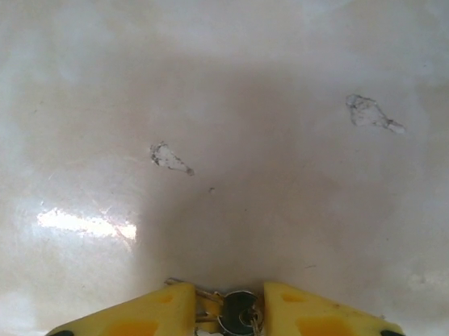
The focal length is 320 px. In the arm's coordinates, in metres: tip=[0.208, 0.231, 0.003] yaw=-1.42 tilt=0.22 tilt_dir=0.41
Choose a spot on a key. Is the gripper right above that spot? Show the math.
Key: pixel (237, 312)
Spot straight below the gripper: (227, 297)
Gap right in the image ≈ 0.002 m
Gap up in the image ≈ -0.004 m
Image right, in the arm's axes = (cos(yaw), sin(yaw)) = (cos(-1.42), sin(-1.42)) = (0.150, -0.989)
Image up, in the arm's axes = (-sin(yaw), cos(yaw)) = (0.989, 0.150)
Move = gap right × image right + gap up × image up = 0.002 × (0.150, -0.989) + (-0.004) × (0.989, 0.150) = (-0.004, -0.003) m
New position = tip + move = (0.208, 0.231) + (-0.004, -0.003) = (0.204, 0.228) m
Length of the move = √((-0.004)² + (-0.003)²) = 0.005 m
Lined up (within 0.02 m)? 0.005 < 0.02, so yes
